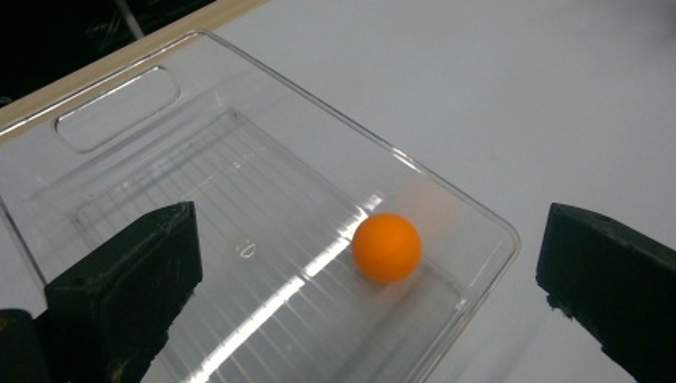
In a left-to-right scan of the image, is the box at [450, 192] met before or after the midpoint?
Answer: after
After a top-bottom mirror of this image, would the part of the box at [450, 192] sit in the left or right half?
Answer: right
